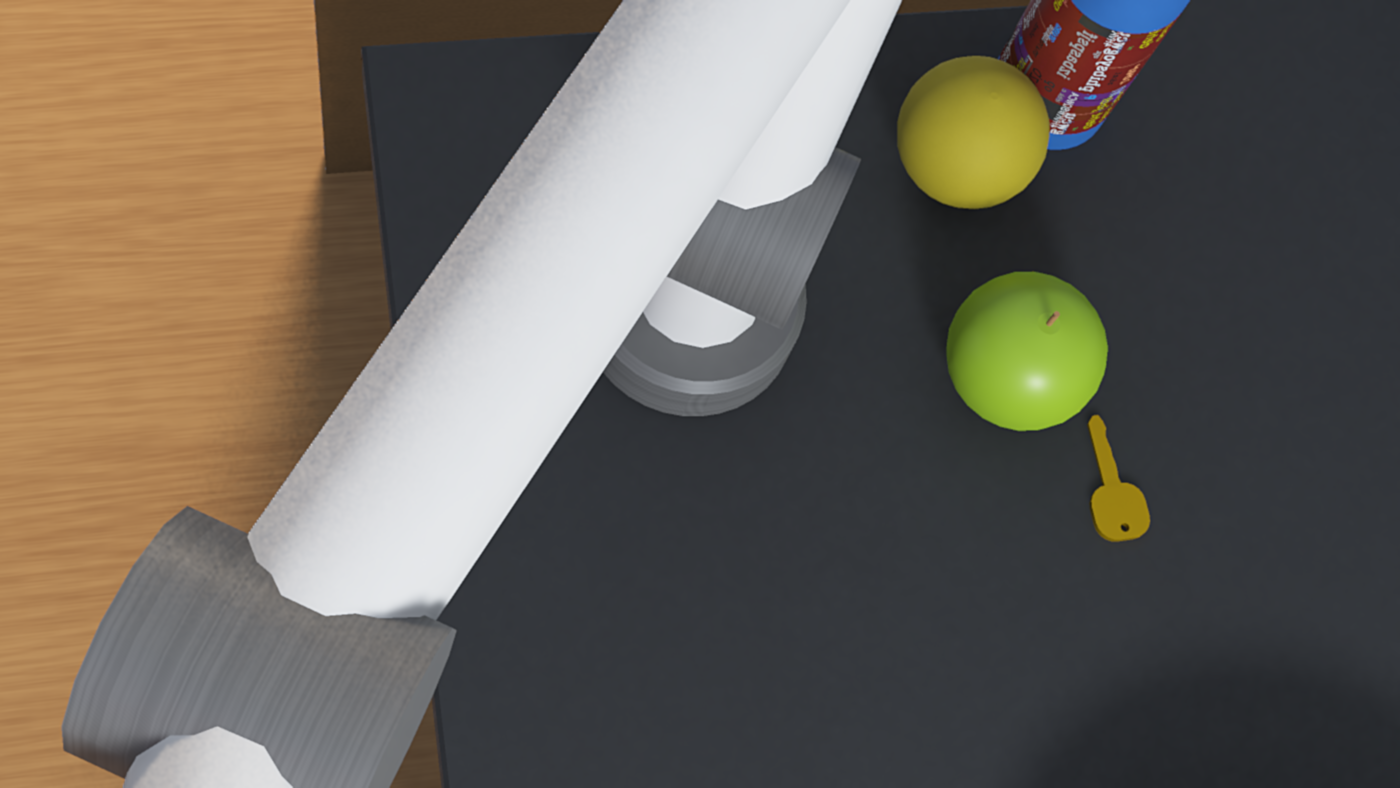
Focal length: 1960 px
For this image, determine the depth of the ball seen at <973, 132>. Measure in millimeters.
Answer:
About 831 mm.
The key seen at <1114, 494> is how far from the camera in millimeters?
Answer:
About 846 mm.
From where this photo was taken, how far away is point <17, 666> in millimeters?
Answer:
About 1482 mm.
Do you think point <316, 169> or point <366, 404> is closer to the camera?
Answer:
Point <366, 404>.
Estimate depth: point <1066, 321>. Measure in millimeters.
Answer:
About 806 mm.
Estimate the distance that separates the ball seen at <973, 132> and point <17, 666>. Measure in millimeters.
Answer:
About 962 mm.
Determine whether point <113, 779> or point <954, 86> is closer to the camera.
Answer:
Point <954, 86>.
